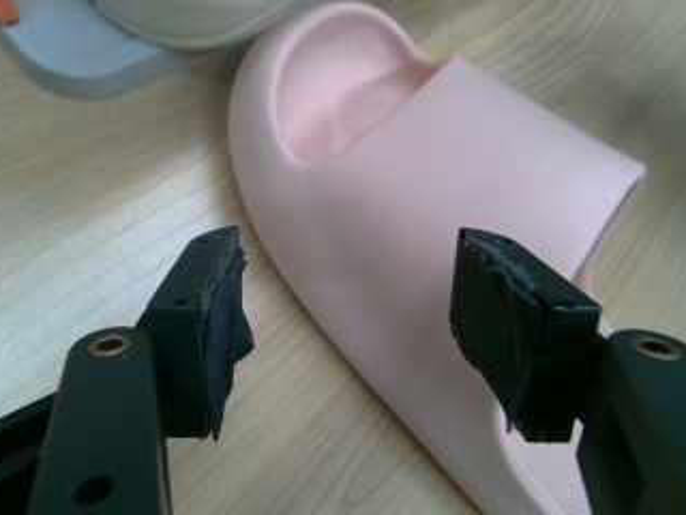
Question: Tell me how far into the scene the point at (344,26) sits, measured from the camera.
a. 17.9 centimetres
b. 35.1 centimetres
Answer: a.

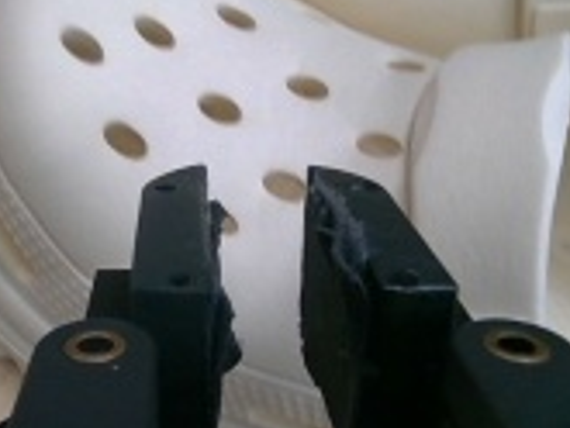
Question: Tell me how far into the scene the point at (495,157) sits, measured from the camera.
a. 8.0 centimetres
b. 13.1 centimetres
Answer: b.

